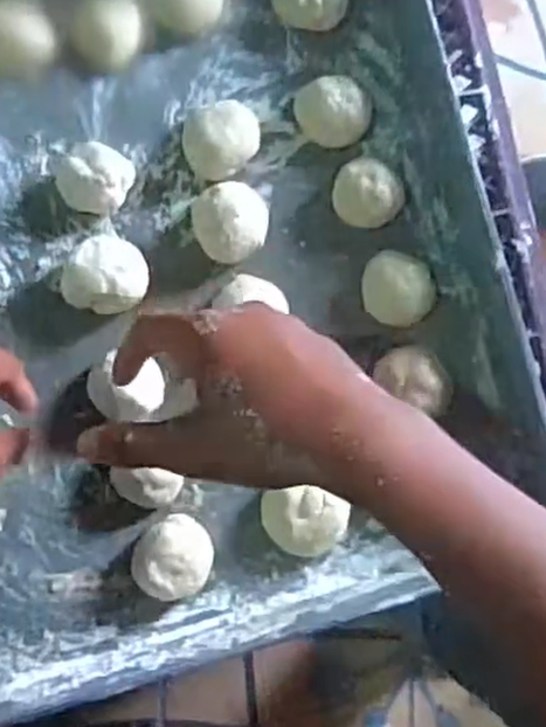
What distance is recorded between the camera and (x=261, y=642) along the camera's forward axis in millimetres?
477

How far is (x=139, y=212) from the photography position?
0.53 metres

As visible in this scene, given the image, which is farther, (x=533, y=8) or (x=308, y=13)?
(x=533, y=8)

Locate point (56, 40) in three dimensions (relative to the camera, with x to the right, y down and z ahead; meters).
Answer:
(-0.146, -0.218, 0.524)

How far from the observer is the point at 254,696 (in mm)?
802

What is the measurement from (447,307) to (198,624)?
10.69 inches

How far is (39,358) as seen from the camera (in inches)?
20.43

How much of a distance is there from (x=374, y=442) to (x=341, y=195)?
0.861ft

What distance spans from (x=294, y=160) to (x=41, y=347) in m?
0.21

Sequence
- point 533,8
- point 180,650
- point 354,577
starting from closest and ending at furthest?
point 180,650 → point 354,577 → point 533,8

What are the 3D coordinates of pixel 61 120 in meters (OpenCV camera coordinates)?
(-0.142, -0.163, 0.523)

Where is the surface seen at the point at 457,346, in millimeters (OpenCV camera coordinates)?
(128, -13, 572)

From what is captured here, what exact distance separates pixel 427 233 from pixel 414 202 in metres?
0.02

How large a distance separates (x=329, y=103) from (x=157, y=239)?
14.7 cm

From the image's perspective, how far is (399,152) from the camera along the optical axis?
0.56 m

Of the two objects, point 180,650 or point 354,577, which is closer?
point 180,650

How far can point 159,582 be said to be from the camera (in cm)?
49.1

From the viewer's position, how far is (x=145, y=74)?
1.734ft

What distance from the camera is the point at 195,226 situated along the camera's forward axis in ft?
1.73

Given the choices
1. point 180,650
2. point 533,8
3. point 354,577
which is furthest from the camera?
point 533,8

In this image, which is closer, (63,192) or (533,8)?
(63,192)

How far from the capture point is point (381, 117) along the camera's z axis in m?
0.56

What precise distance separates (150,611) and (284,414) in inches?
9.76
